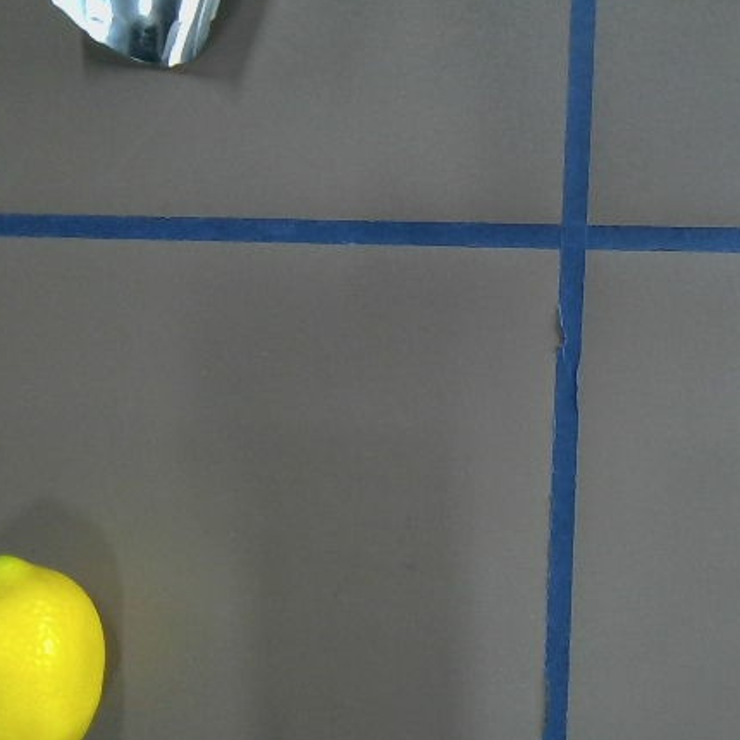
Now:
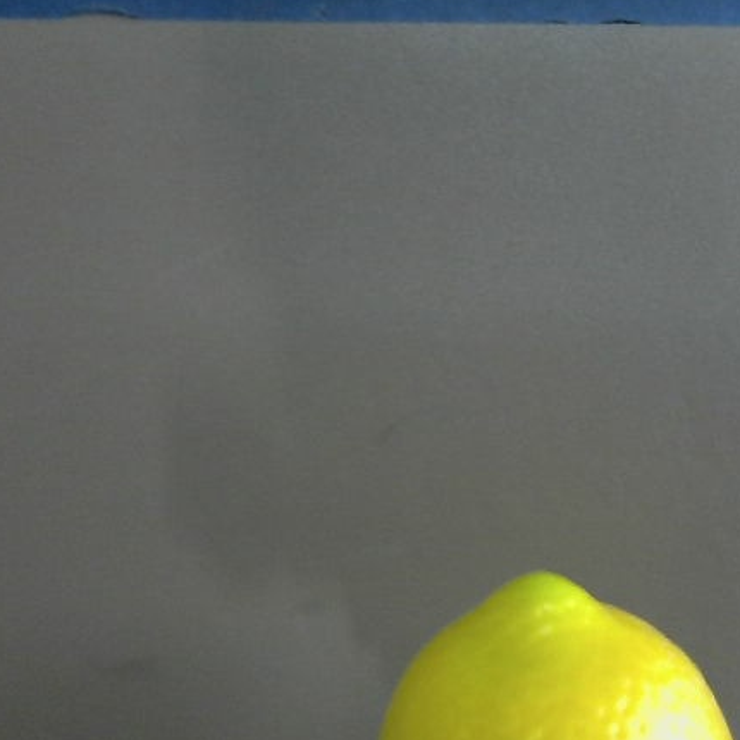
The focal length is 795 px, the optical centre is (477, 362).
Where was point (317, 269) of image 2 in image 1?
out of view
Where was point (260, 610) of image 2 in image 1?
out of view
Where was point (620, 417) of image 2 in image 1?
[74, 469]
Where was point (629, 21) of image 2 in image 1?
[78, 233]
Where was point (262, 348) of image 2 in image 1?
out of view
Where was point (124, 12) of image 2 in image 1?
out of view
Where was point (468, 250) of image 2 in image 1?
out of view
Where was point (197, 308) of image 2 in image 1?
out of view
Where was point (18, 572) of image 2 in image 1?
out of view
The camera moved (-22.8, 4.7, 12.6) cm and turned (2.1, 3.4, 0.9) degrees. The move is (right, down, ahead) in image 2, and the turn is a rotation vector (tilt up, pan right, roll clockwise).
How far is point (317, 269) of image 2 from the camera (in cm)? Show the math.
In image 1: out of view, so can't triangulate
Depth by eye: about 20.4 cm
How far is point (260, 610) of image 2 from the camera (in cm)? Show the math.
In image 1: out of view, so can't triangulate
Depth by eye: about 20.4 cm
